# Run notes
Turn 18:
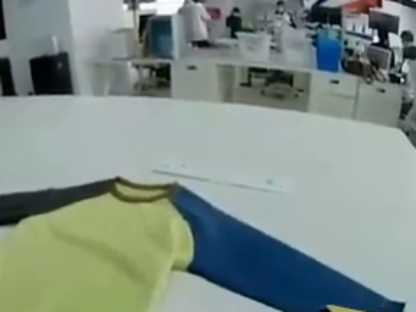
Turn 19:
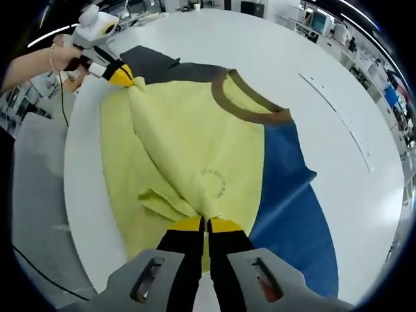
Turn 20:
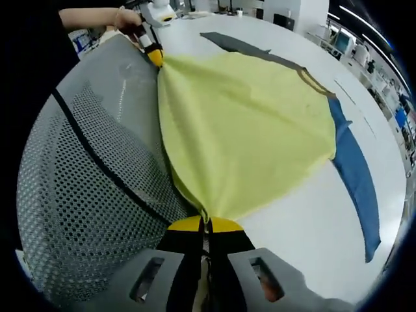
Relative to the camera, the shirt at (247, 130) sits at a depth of 188 mm.
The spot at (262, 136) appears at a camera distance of 181 mm.
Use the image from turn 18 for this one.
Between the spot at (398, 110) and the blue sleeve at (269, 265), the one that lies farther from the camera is the spot at (398, 110).
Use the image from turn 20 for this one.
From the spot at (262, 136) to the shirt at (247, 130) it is 23 mm.
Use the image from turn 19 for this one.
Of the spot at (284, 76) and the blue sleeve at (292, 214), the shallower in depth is the blue sleeve at (292, 214).
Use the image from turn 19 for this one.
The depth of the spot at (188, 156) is 156 mm.
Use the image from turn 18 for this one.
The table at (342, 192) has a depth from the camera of 607 mm.
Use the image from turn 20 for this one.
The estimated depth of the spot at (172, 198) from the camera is 148 mm.
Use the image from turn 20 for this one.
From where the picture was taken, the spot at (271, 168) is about 161 mm away.
